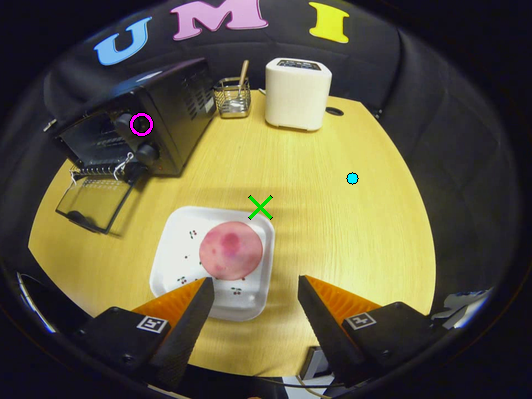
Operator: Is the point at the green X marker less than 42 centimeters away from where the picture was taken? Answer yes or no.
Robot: yes
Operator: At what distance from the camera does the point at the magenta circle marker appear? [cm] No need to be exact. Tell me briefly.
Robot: Around 18 centimeters.
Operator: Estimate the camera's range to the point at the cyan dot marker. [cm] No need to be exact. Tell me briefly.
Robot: Maybe 30 centimeters.
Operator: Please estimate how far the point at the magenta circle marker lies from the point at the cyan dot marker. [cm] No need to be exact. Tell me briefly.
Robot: Straight line: 35 centimeters.
